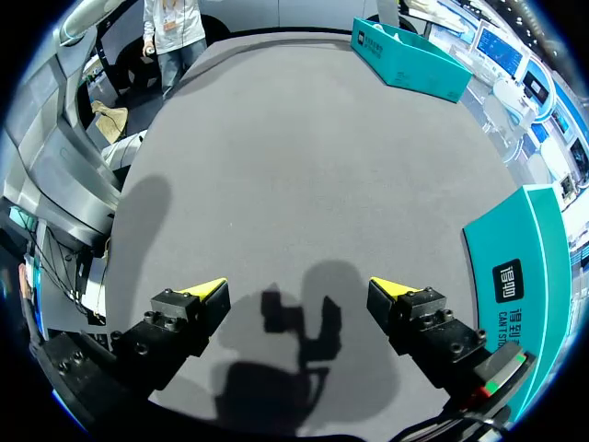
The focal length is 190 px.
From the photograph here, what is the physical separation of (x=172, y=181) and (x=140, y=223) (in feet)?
0.295

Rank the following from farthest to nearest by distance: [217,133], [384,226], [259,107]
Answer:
[259,107]
[217,133]
[384,226]

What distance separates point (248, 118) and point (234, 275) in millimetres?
280

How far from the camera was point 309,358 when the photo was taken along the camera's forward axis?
0.572ft

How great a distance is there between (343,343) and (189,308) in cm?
18.8

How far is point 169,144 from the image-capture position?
312 millimetres

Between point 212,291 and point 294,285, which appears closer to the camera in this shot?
point 212,291

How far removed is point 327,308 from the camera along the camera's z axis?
0.200 meters

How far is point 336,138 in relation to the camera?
308 mm

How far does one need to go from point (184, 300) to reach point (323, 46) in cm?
82.7

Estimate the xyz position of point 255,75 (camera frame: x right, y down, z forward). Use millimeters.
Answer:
(-113, -357, 414)

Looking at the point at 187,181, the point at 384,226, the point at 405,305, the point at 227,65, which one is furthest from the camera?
the point at 227,65

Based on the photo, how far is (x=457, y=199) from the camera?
0.857 ft

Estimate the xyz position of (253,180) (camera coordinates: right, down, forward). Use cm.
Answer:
(-6.4, -4.5, 27.1)

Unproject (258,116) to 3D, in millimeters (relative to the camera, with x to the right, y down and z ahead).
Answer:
(-76, -181, 334)

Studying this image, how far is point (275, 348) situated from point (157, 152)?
39.5cm

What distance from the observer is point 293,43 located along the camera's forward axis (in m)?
0.550

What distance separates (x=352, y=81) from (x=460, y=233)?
42.3 centimetres

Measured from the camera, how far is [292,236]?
9.36 inches

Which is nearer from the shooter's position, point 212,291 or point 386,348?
point 212,291

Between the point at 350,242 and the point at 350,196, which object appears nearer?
the point at 350,242

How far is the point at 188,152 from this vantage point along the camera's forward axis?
0.299 metres

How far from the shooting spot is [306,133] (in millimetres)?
312
